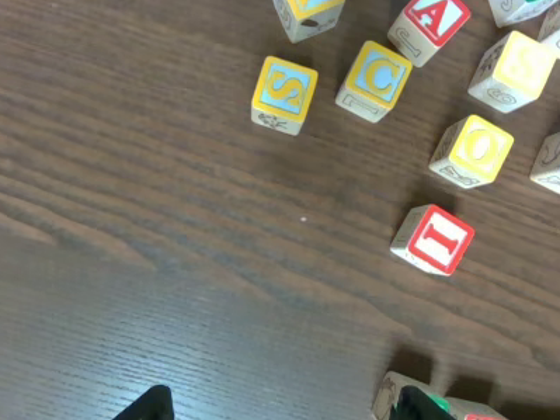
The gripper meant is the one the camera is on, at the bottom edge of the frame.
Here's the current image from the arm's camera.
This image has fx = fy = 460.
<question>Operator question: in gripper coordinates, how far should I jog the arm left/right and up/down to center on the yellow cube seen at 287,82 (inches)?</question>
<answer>0.2 right, then 1.8 up</answer>
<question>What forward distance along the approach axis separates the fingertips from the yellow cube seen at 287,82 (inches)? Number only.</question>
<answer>7.5</answer>
